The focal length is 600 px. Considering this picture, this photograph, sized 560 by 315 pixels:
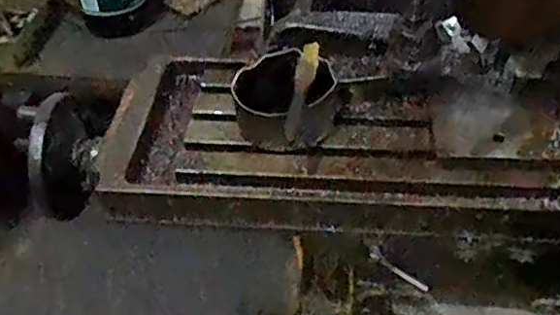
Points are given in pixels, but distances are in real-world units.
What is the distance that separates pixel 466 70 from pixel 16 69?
1298 millimetres

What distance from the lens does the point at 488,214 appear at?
1.924 feet

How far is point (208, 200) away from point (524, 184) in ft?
1.048

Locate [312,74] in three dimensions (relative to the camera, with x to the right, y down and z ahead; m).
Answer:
(0.035, -0.087, 0.630)

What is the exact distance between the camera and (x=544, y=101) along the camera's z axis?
0.659 meters

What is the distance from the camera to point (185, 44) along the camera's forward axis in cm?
164.7

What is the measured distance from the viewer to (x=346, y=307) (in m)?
0.757

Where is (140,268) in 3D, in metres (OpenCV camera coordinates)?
(-0.356, 0.283, 1.521)

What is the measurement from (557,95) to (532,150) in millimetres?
90

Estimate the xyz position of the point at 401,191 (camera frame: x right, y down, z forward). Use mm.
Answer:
(122, 34, 606)

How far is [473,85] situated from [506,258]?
7.39 inches

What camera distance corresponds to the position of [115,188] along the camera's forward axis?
0.616 meters

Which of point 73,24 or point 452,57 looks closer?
point 452,57

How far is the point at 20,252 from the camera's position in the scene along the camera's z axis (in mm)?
1579

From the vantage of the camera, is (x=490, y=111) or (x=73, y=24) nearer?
(x=490, y=111)

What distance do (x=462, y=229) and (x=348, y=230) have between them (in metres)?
0.114

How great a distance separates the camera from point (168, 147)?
2.237 feet

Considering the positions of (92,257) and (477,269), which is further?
(92,257)

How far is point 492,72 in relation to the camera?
2.153 ft

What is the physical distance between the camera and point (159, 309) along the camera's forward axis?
1.526m

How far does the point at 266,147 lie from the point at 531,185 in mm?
270
